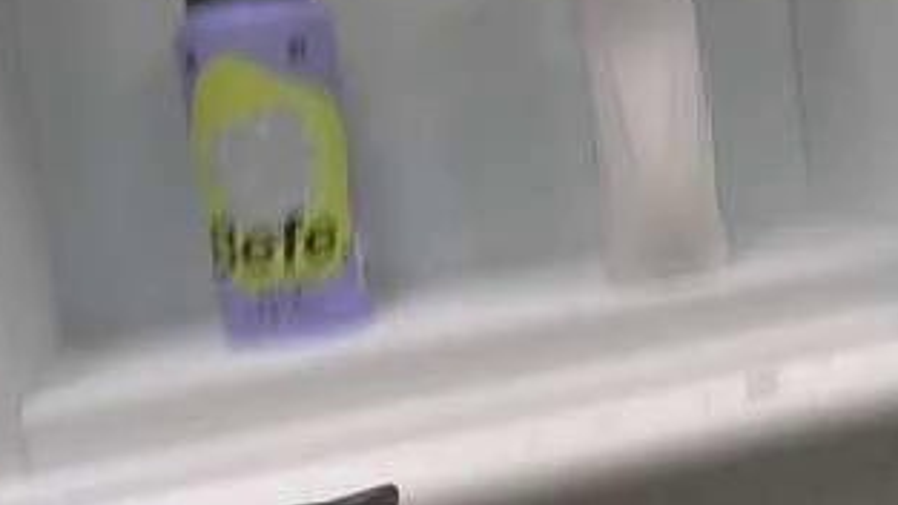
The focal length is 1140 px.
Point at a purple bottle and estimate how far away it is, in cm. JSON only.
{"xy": [259, 44], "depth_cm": 30.4}
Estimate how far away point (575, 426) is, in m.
0.308
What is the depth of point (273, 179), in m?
0.308
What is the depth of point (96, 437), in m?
0.289
